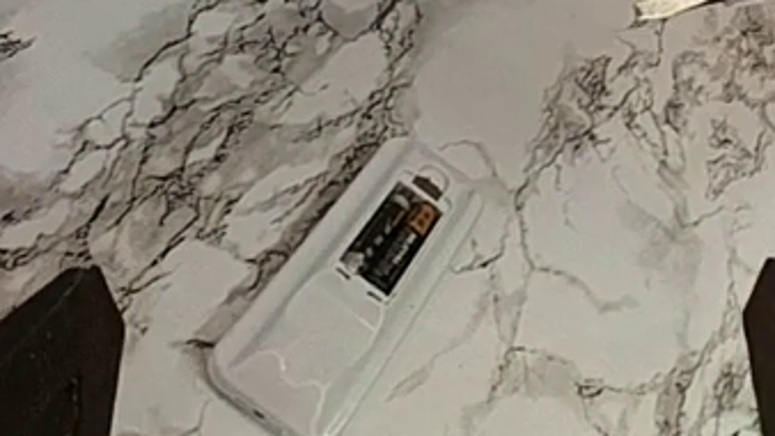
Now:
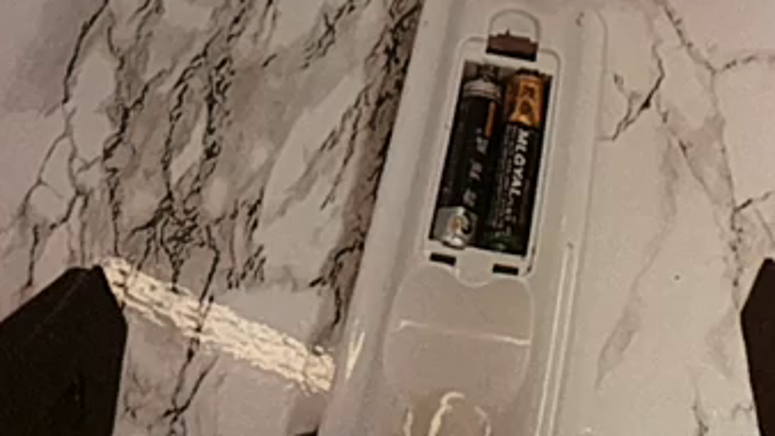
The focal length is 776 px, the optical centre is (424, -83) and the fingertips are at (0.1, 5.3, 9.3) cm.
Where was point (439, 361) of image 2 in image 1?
[316, 326]
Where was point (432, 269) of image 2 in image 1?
[335, 275]
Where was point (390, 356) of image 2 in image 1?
[289, 311]
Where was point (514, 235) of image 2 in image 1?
[385, 283]
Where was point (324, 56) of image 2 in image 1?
[309, 141]
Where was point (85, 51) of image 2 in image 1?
[162, 59]
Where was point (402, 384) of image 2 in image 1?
[294, 322]
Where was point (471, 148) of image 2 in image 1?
[381, 228]
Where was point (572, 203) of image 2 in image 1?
[420, 290]
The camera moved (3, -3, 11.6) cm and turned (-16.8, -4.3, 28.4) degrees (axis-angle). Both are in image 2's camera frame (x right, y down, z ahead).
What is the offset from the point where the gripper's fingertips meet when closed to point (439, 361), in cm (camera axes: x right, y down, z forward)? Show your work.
In image 1: (316, 326)
Lens distortion: large, but it mostly cancels out here
With the camera's turn undone = (316, 326) rotated by (16.8, 4.3, -28.4) degrees = (515, 64)
Shift in y = 64 − 361 = -297 px
Pixels from centre = 64 − (-83) = 147 px
Depth = (focal length × move down − pixels from centre × move ahead) ÷ shift = (776 × (-3) − 147 × 11.6) ÷ (-297) = (-2328 − 1705.2) ÷ (-297) = -4033.2 ÷ (-297) = 13.6 cm
Right of the camera ≈ 0.3 cm
Down from the camera ≈ 8.7 cm
Offset = (right, down, depth) − fingertips = (0.3, 8.7, 13.6) − (0.1, 5.3, 9.3) = (0.2, 3.4, 4.3) cm
Between the fingers? no
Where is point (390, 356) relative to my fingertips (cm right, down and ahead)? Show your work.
In image 1: (289, 311)
Lens distortion: large, but it mostly cancels out here
With the camera's turn undone = (289, 311) rotated by (16.8, 4.3, -28.4) degrees = (487, 64)
Shift in y = 64 − 356 = -292 px
Pixels from centre = 64 − (-83) = 147 px
Depth = (focal length × move down − pixels from centre × move ahead) ÷ shift = (776 × (-3) − 147 × 11.6) ÷ (-292) = (-2328 − 1705.2) ÷ (-292) = -4033.2 ÷ (-292) = 13.8 cm
Right of the camera ≈ -0.7 cm
Down from the camera ≈ 8.8 cm
Offset = (right, down, depth) − fingertips = (-0.7, 8.8, 13.8) − (0.1, 5.3, 9.3) = (-0.8, 3.5, 4.5) cm
Between the fingers? no
